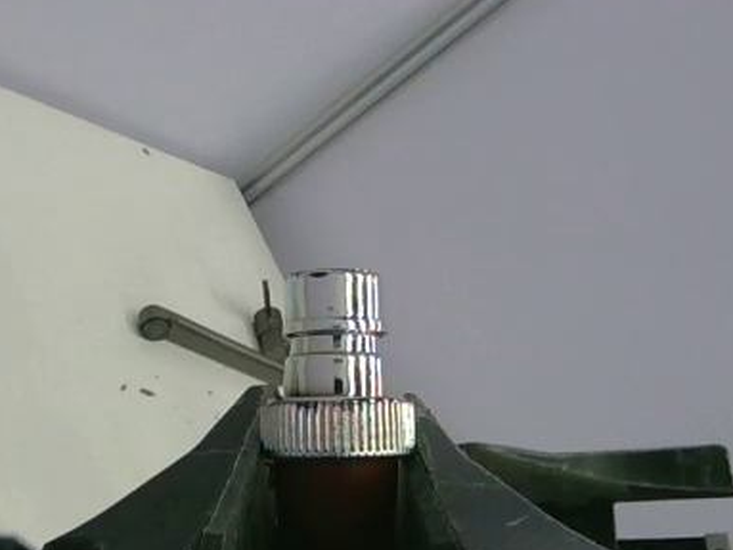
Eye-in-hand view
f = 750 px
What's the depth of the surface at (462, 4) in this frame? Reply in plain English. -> Approximately 91.2 cm.
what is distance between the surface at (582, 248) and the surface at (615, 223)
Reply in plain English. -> 4.2 cm or so.
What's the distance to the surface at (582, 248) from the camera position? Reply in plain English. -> I'd estimate 83.0 cm.
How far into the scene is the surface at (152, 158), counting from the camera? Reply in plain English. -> About 82.3 cm from the camera.
